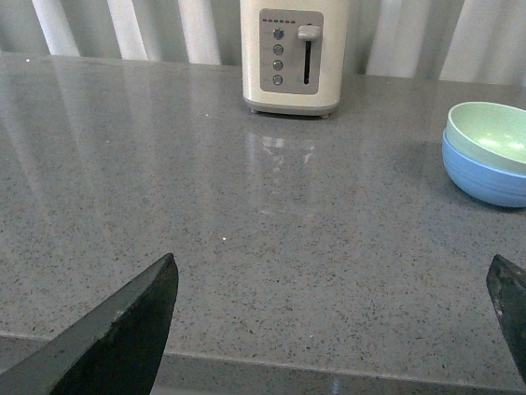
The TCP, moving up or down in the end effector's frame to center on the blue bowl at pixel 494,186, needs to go 10.8 centimeters down.
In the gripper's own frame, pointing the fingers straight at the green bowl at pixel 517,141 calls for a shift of 25.4 centimeters right and 9.9 centimeters down.
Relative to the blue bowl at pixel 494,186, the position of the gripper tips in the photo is lower.
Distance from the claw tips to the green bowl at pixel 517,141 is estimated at 42.5 centimeters.
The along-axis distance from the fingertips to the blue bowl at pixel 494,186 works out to 23.6 centimeters.
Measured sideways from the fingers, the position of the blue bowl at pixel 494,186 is 18.7 centimeters right.
